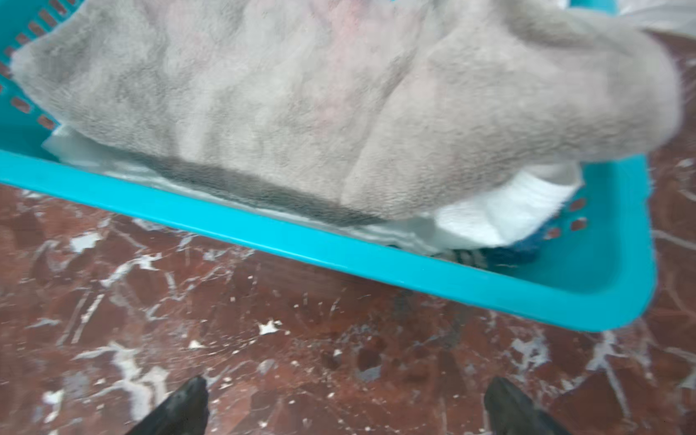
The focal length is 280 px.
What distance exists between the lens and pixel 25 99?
17.0 centimetres

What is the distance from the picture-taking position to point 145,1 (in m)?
0.20

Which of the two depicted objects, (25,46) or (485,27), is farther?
(25,46)

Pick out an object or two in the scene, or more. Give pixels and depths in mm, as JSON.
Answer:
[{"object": "white towel", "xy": [512, 209], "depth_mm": 128}]

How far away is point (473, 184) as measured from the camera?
0.13 meters

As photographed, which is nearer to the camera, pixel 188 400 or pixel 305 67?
pixel 188 400

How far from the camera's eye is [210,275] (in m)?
0.21

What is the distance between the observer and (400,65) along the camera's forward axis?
204mm

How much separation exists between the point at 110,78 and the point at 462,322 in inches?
10.90

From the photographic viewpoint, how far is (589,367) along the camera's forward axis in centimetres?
19.7

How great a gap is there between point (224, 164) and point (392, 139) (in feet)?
0.35

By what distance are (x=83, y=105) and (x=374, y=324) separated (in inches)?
8.64

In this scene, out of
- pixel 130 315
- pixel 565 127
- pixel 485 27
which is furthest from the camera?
pixel 130 315

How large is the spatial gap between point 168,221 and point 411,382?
173 millimetres

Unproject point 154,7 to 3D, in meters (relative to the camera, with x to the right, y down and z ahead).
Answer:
(-0.136, -0.138, 0.201)

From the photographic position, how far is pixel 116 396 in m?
0.17

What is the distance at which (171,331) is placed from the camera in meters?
0.19

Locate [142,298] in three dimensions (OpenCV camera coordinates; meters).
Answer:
(-0.150, 0.055, 0.199)
